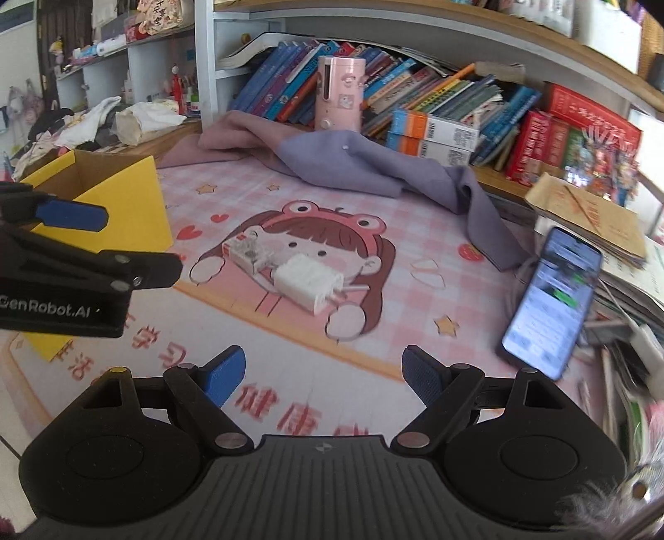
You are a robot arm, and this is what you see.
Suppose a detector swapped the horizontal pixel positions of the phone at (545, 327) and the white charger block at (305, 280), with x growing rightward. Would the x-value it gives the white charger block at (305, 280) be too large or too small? Too large
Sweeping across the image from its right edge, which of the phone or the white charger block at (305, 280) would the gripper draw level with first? The phone
